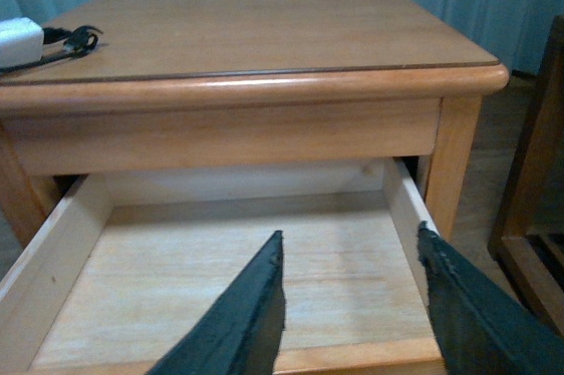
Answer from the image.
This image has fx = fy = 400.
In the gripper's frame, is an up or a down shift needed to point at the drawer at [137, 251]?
Down.
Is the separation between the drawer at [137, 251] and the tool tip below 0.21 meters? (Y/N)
N.
